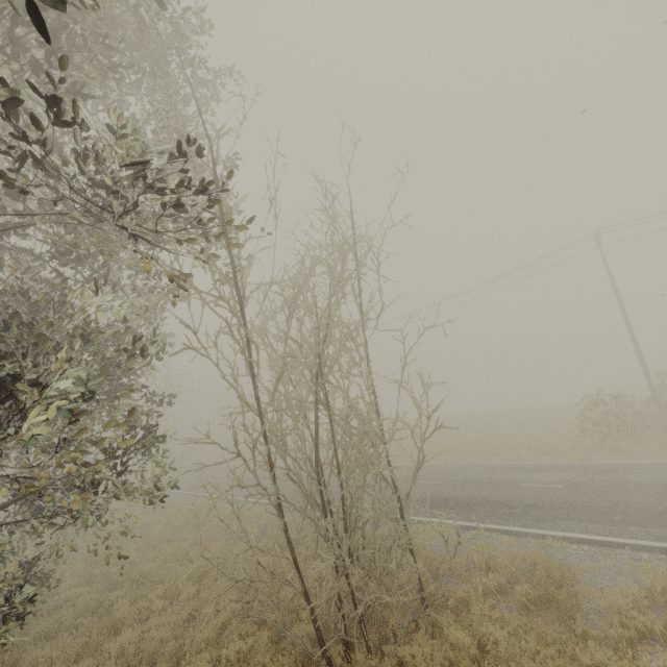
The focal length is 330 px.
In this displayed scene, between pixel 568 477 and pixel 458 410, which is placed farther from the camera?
pixel 458 410

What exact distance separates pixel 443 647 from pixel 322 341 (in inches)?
266

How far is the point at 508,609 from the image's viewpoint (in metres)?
7.45

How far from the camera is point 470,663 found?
580 centimetres

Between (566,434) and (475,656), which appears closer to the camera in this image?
(475,656)

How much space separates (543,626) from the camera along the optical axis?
6.49m

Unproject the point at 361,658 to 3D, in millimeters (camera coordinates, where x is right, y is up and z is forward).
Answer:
(510, -5993, 6156)

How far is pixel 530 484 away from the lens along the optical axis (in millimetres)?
13484

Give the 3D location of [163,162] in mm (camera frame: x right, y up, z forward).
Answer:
(-1431, 1440, 2801)

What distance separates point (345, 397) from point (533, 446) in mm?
16691

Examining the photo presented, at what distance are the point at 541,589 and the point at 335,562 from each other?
15.1 ft

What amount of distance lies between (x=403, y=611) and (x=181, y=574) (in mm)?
8121

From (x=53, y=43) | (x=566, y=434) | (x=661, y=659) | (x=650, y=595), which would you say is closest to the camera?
(x=53, y=43)

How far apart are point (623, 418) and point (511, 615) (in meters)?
15.2

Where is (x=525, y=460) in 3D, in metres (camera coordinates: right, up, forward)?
(10.21, -6.72, 17.70)

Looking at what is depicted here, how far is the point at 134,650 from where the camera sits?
27.0ft

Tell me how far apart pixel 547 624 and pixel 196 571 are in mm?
10187

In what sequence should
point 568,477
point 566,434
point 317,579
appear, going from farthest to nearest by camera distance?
point 566,434 > point 568,477 > point 317,579

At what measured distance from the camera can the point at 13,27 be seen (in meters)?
4.36

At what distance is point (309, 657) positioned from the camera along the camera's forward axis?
22.5ft

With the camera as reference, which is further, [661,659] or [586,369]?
[586,369]

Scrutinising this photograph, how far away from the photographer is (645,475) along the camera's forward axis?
12.2 metres
